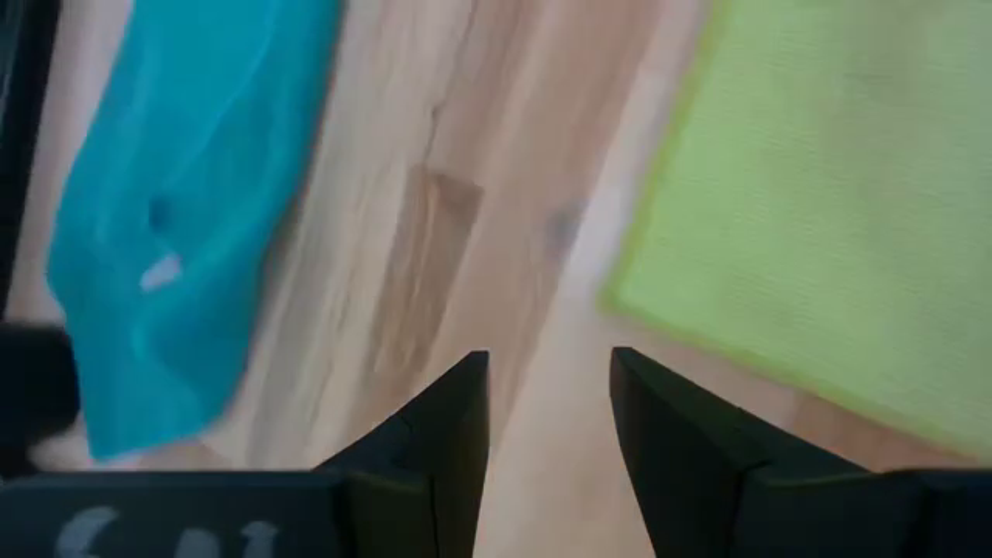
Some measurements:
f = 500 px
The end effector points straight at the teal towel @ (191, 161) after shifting one hundred eighty millimetres left and twenty-five millimetres up.
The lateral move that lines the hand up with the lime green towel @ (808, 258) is eighty-seven millimetres right.
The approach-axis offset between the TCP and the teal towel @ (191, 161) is one hundred eighty-two millimetres.
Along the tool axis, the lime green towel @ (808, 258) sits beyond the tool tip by fifty-five millimetres.
